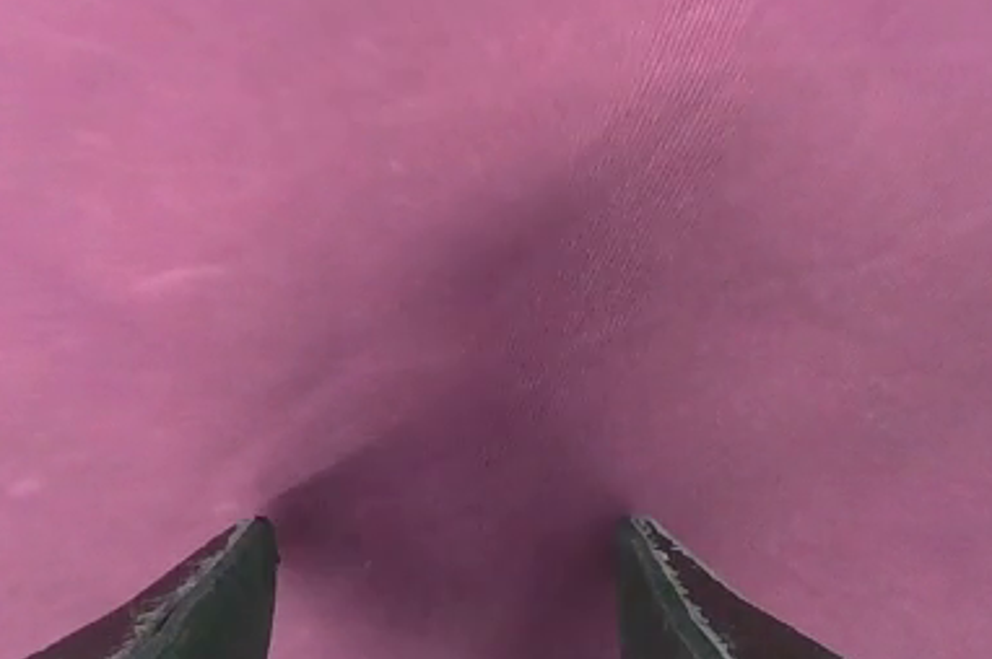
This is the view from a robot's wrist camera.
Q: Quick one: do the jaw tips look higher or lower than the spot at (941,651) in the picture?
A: The jaw tips are higher in the picture.
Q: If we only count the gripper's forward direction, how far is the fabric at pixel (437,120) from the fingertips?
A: Around 43 millimeters forward.
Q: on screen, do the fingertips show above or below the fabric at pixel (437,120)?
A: In the picture, the fingertips are below the fabric at pixel (437,120).
